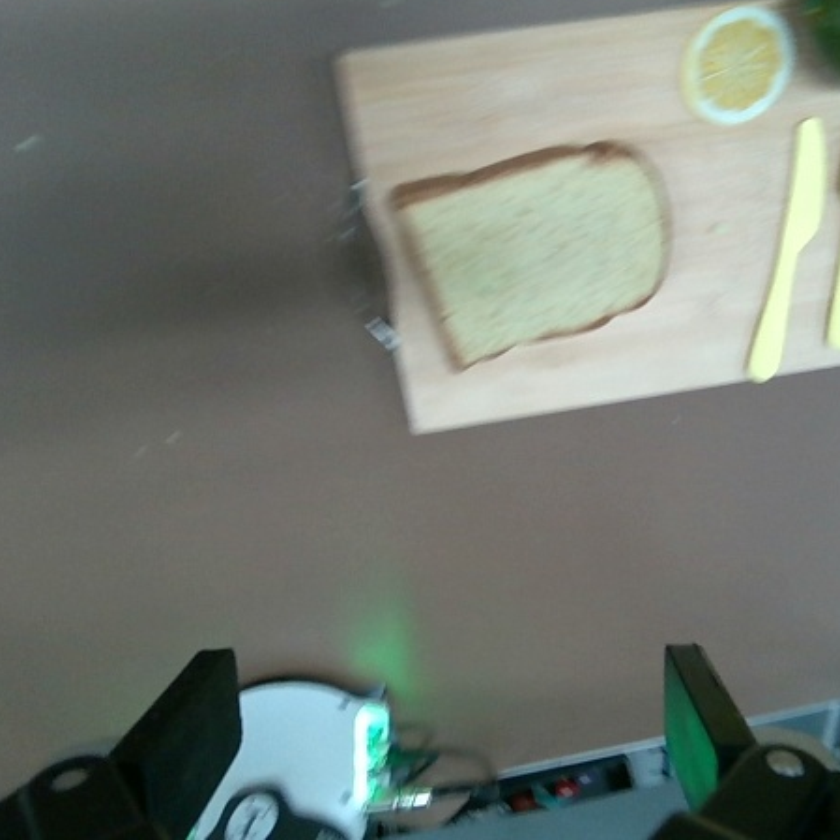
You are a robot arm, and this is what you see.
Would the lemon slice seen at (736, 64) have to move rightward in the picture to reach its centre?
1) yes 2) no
2
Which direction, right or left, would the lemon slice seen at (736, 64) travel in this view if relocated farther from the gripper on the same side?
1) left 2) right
2
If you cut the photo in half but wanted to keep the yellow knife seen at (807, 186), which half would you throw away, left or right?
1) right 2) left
2
